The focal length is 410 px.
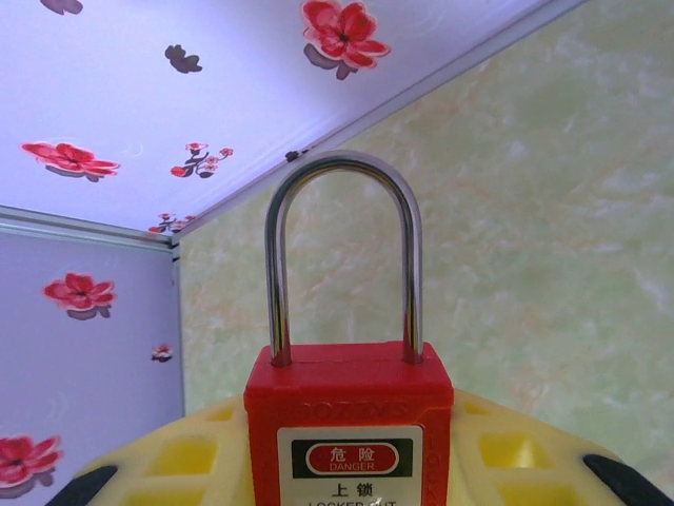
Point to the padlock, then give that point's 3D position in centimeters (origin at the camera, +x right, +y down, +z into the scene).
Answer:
(349, 422), at (0.2, 3.1, 7.6)

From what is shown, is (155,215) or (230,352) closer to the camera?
(230,352)

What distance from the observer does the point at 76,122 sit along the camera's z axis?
0.512 meters

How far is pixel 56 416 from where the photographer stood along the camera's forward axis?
665 mm

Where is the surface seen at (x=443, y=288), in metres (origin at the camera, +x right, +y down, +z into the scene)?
(0.114, 0.038, 0.450)

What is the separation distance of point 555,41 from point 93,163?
616mm

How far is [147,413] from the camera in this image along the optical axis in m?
0.774

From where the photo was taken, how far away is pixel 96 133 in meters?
0.534

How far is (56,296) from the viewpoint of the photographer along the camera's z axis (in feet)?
2.343

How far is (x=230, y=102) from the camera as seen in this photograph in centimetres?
51.7

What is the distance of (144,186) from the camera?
0.676 m

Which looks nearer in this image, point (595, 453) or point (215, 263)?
point (595, 453)

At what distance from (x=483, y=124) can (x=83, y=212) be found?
0.686 meters

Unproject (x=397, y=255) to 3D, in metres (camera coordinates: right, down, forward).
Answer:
(0.069, 0.002, 0.493)

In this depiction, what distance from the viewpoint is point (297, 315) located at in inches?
23.01

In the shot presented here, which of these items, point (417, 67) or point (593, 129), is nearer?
point (593, 129)

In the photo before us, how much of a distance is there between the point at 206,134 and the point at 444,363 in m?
0.432

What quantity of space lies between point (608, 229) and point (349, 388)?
1.224 ft
